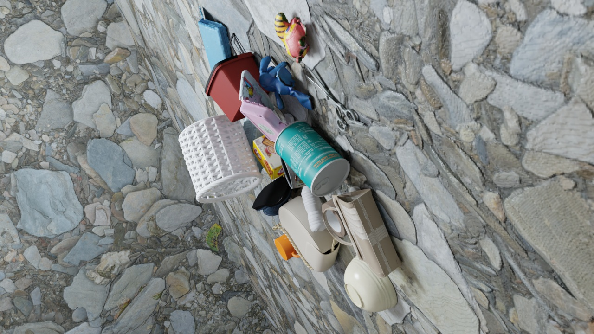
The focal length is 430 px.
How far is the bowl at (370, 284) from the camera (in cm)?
104.5
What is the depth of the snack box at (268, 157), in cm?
114.7
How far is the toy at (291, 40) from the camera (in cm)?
80.1
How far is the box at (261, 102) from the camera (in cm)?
97.6
